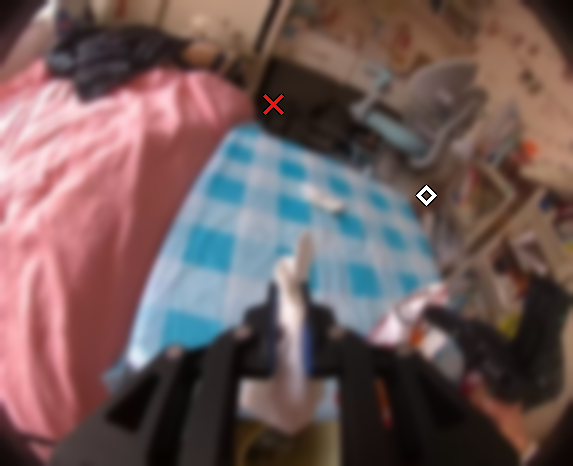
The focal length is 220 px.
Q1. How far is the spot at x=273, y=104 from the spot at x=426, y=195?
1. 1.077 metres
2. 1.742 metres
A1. 1

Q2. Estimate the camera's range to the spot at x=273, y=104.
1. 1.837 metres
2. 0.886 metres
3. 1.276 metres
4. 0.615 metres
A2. 3

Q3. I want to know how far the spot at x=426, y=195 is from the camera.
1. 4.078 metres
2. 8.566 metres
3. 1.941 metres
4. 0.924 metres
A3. 4

